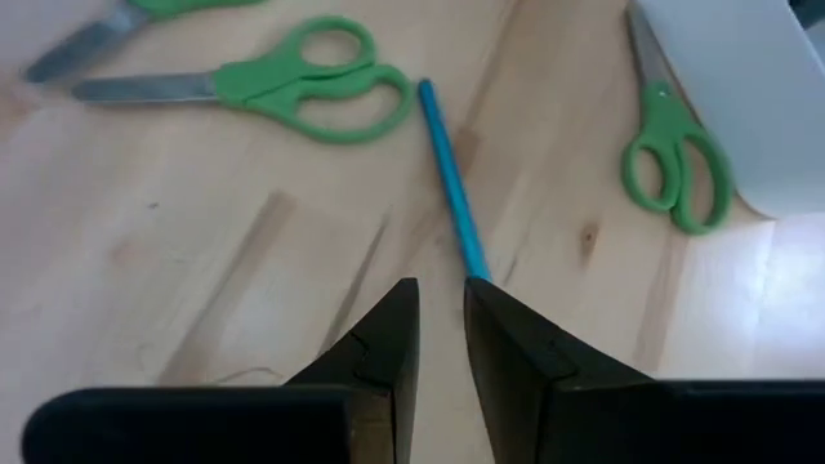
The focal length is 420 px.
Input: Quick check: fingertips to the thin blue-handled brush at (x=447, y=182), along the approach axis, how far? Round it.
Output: 7 cm
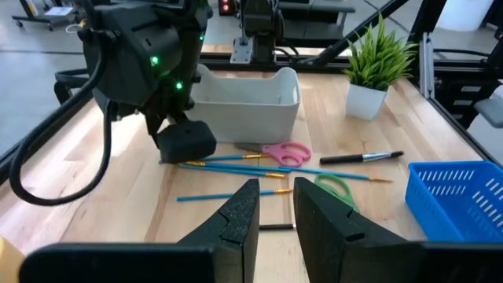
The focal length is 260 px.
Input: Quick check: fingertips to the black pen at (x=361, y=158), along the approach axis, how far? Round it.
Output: 27 cm
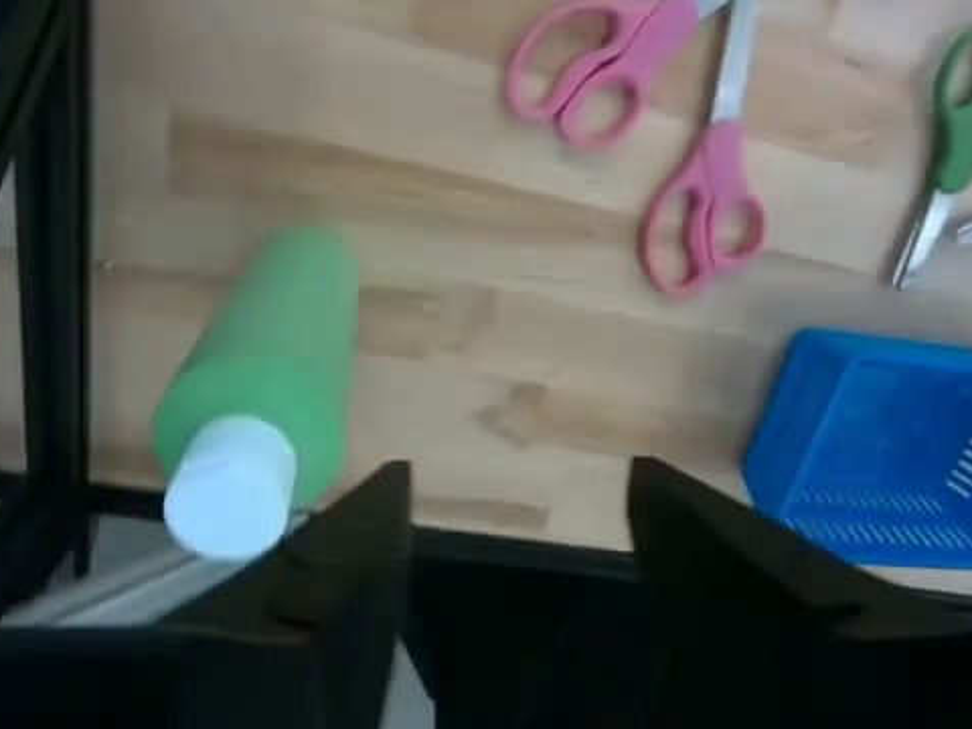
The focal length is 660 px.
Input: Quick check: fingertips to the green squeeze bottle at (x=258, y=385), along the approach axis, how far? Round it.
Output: 6 cm
